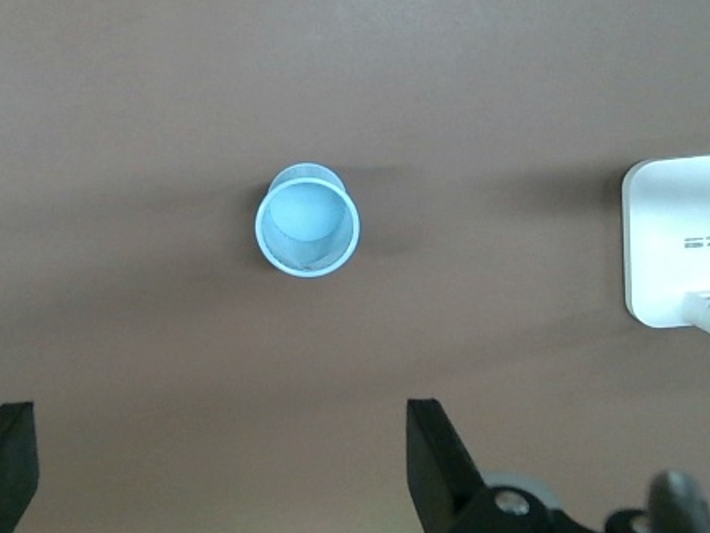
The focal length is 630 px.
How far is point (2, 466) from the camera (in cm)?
13.0
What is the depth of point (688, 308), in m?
0.603
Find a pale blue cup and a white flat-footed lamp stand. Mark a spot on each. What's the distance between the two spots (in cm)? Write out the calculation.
Pale blue cup: pixel (308, 219), depth ≈ 63.7 cm
White flat-footed lamp stand: pixel (691, 209), depth ≈ 60.0 cm
Gap across the image ≈ 36.6 cm
Depth gap = 63.7 - 60.0 = 3.7 cm
Total distance = sqrt(gap across the image^2 + depth gap^2) = sqrt(36.6^2 + 3.7^2) = 36.8 cm
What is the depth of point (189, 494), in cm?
70.3
